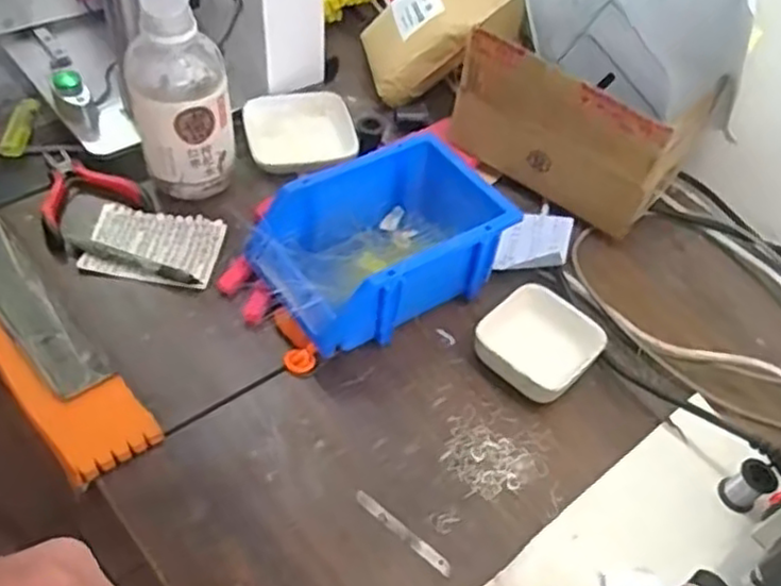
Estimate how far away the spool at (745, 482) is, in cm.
51.4
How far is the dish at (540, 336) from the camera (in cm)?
56.6
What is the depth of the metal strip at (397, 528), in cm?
48.5
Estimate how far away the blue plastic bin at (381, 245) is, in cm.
57.7
